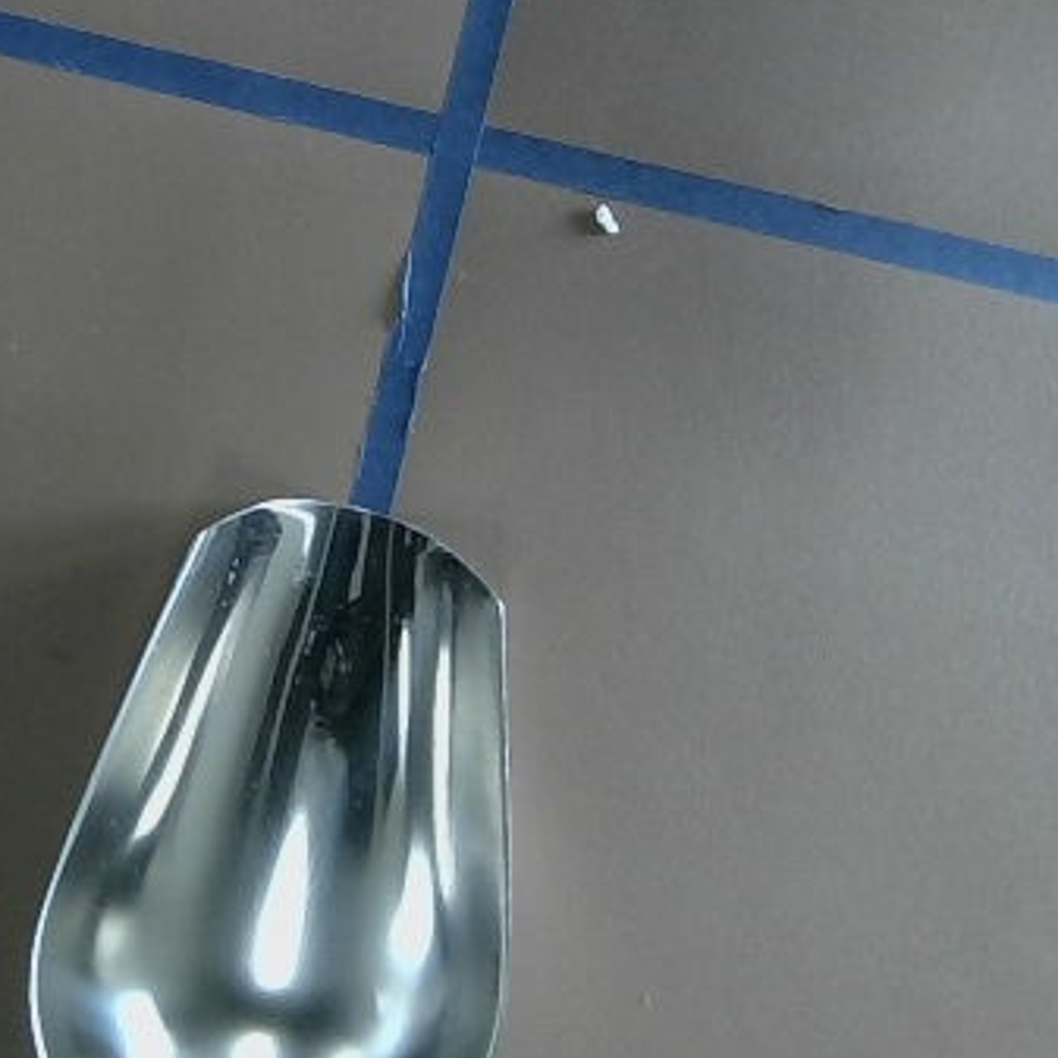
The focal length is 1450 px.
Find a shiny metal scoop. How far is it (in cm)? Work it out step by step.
Pixel: (271, 927)
Opposite edges: (64, 855), (507, 855)
Size in the image = 507 - 64 = 443 px
Physical size: about 9.7 cm
Depth = focal length * physical size / size in the image = 1450 * 9.7 / 443 = 31.7 cm
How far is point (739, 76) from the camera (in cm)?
34.4
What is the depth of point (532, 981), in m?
0.34
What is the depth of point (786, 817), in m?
0.34
